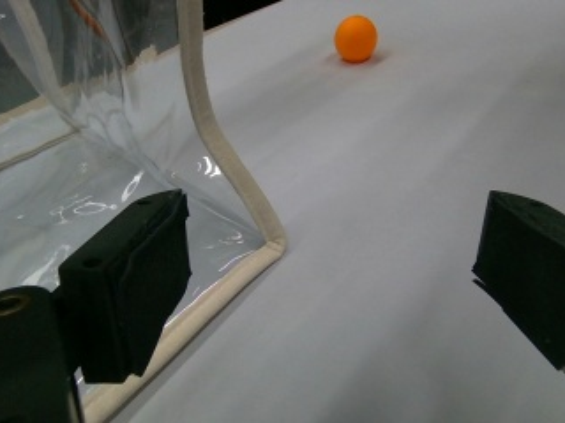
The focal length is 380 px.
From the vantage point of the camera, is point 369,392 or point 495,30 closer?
point 369,392

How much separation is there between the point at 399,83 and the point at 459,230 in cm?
17.7

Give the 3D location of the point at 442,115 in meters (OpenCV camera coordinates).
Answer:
(0.116, -0.070, 0.270)

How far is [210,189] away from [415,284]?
0.136 metres

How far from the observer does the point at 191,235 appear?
0.213m

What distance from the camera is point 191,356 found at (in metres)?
0.157

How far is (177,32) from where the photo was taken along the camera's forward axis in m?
0.145

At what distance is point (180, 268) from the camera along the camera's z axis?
3.83 inches

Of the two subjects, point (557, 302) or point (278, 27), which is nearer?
point (557, 302)

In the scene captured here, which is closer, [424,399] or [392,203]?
[424,399]

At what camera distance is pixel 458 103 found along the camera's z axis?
280 millimetres

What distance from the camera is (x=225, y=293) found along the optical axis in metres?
0.172

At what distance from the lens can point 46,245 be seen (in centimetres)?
22.6

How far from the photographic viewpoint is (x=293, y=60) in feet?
1.279

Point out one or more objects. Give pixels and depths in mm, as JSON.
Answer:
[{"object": "orange ball", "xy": [355, 37], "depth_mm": 343}]

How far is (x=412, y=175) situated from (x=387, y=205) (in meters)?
0.032

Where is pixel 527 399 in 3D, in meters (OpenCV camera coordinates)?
(0.083, 0.064, 0.123)

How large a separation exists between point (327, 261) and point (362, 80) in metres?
0.211
